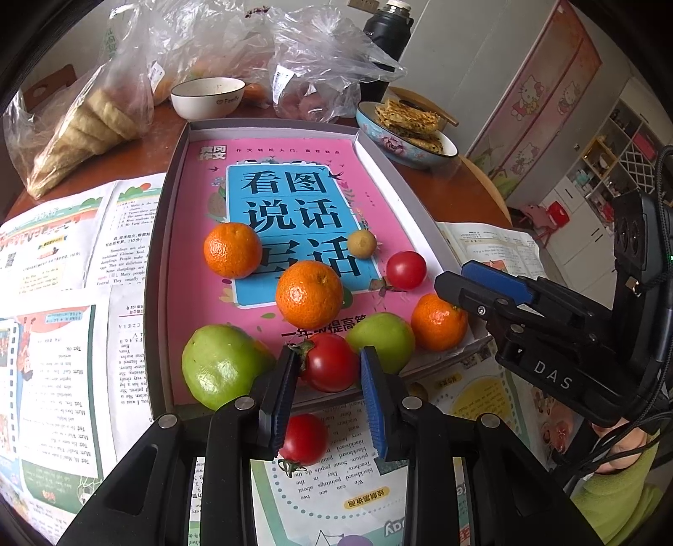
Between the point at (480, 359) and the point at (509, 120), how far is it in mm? 1792
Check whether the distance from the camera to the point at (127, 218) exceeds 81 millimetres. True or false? true
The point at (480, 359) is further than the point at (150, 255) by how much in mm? 74
